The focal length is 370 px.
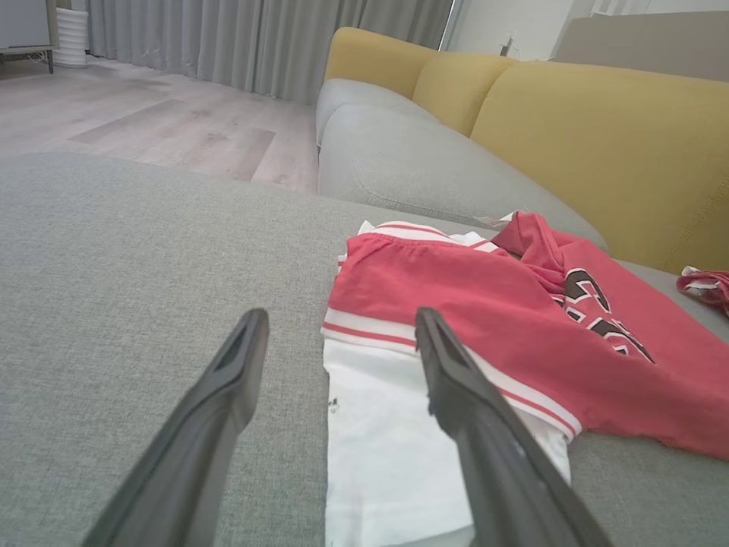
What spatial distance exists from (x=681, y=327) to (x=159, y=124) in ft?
7.035

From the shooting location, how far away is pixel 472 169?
87.1 centimetres

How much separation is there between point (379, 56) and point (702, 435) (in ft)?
9.405

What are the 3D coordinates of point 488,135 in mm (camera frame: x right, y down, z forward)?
(484, -539, 1499)

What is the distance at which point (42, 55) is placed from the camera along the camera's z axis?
2311mm

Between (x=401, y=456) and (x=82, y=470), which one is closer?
(x=82, y=470)

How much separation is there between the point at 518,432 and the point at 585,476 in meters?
0.179

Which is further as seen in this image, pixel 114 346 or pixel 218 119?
pixel 218 119

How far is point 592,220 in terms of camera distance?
2.921ft

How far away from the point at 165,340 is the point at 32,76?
286.0cm

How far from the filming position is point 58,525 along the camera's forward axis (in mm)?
120

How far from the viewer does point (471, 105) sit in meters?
1.688

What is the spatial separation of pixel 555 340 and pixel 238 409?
19.3cm

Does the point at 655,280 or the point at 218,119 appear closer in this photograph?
the point at 655,280

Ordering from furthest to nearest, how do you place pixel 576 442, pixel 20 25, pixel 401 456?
1. pixel 20 25
2. pixel 576 442
3. pixel 401 456

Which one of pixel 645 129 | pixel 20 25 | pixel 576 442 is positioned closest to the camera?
pixel 576 442

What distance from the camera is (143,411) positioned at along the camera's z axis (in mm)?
161

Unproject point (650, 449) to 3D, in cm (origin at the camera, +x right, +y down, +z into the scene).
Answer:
(17.6, 10.8, 22.7)

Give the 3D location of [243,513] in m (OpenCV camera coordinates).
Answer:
(-0.049, 0.097, 0.141)

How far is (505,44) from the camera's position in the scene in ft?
7.279

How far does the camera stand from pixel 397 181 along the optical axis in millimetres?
701

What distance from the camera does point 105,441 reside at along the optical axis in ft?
0.479

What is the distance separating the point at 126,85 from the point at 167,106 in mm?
513
